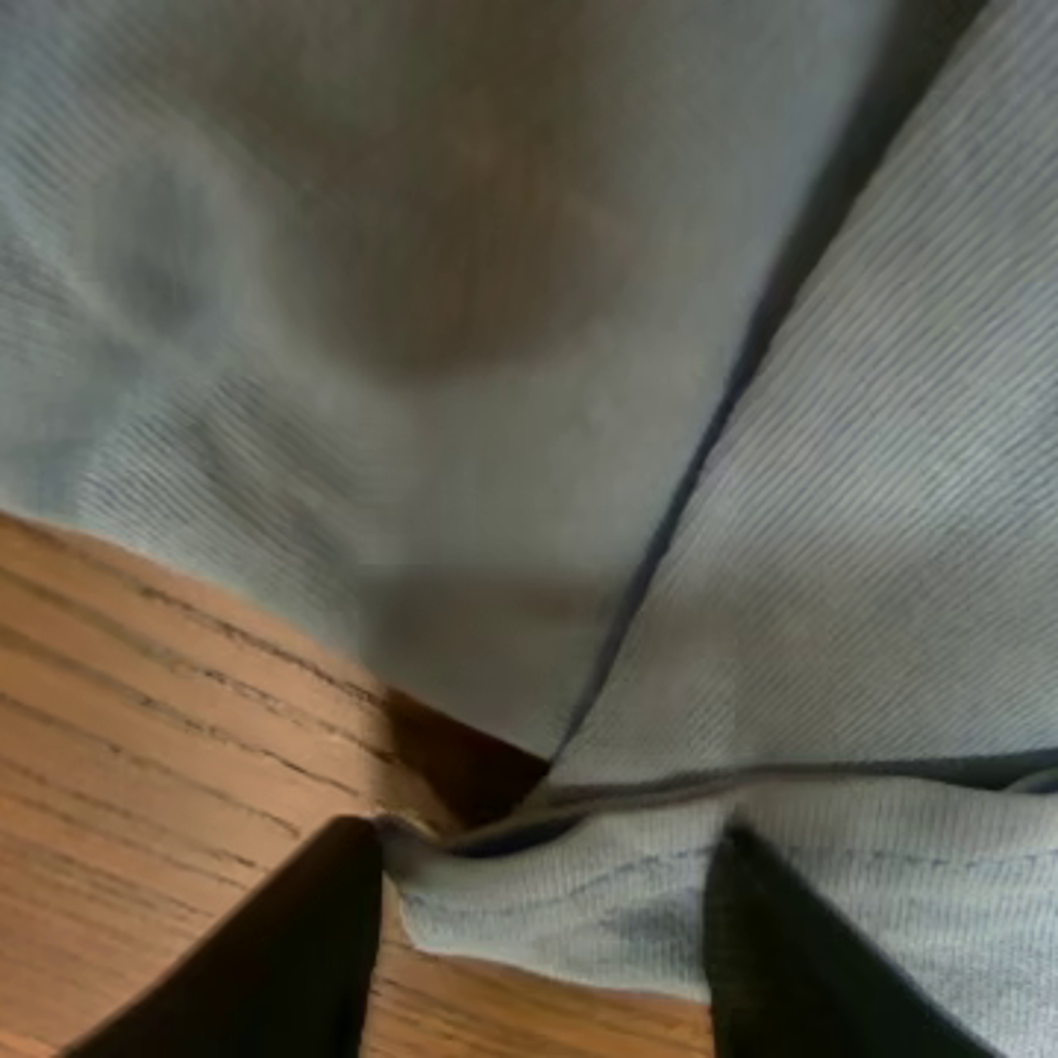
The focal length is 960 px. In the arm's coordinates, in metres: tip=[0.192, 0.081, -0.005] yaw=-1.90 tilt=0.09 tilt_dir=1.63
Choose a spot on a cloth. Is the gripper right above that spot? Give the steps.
Cloth: pixel (289, 283)
Going straight down, the gripper lands at: (541, 869)
Gap right in the image ≈ -0.018 m
Gap up in the image ≈ 0.058 m
Image right, in the arm's axes = (cos(yaw), sin(yaw)) = (cos(-1.90), sin(-1.90)) = (-0.323, -0.946)
Image up, in the arm's axes = (-sin(yaw), cos(yaw)) = (0.946, -0.323)
Move = gap right × image right + gap up × image up = -0.018 × (-0.323, -0.946) + 0.058 × (0.946, -0.323) = (0.061, -0.002) m
Target = tip + move = (0.192, 0.081) + (0.061, -0.002) = (0.253, 0.079) m
Length of the move = √(0.061² + (-0.002)²) = 0.061 m
Lined up (within 0.02 m)? 0.061 ≥ 0.02, so no
